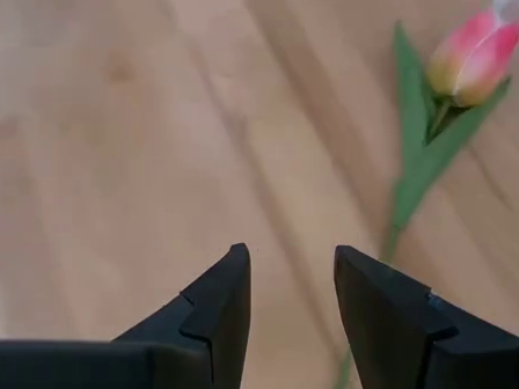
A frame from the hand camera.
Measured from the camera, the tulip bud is 184 millimetres away.
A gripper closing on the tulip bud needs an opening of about 34 millimetres.
